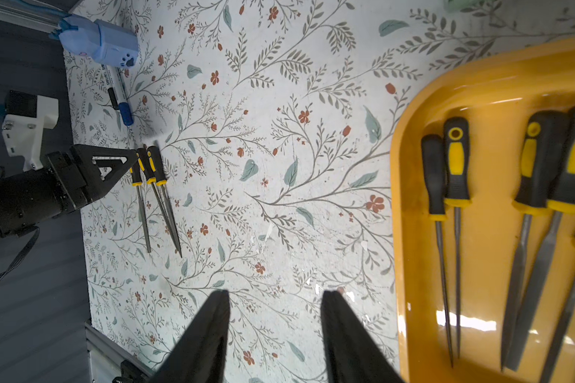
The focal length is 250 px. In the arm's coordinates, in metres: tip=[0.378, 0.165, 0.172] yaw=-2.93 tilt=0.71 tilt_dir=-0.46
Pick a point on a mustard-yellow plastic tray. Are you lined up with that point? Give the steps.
Mustard-yellow plastic tray: at (509, 81)
Where the gripper would land if it went straight down: (377, 213)
Offset right in the image ≈ 0.084 m
Offset up in the image ≈ 0.096 m
Image right, in the arm's axes = (cos(yaw), sin(yaw)) = (cos(-2.93), sin(-2.93)) = (-0.978, -0.210)
Image up, in the arm's axes = (-sin(yaw), cos(yaw)) = (0.210, -0.978)
Move = offset right × image right + offset up × image up = 0.084 × (-0.978, -0.210) + 0.096 × (0.210, -0.978) = (-0.062, -0.112) m
New position = tip + move = (0.378, 0.165) + (-0.062, -0.112) = (0.316, 0.053) m
Distance to move = √((-0.062)² + (-0.112)²) = 0.128 m
Lined up (within 0.02 m)? 0.128 ≥ 0.02, so no
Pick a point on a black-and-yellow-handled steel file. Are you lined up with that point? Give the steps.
Black-and-yellow-handled steel file: at (457, 140)
Where the gripper would land if it went straight down: (377, 213)
Offset right in the image ≈ 0.058 m
Offset up in the image ≈ 0.061 m
Image right, in the arm's axes = (cos(yaw), sin(yaw)) = (cos(-2.93), sin(-2.93)) = (-0.978, -0.210)
Image up, in the arm's axes = (-sin(yaw), cos(yaw)) = (0.210, -0.978)
Move = offset right × image right + offset up × image up = 0.058 × (-0.978, -0.210) + 0.061 × (0.210, -0.978) = (-0.044, -0.072) m
New position = tip + move = (0.378, 0.165) + (-0.044, -0.072) = (0.334, 0.093) m
Distance to move = √((-0.044)² + (-0.072)²) = 0.084 m
Lined up (within 0.02 m)? 0.084 ≥ 0.02, so no
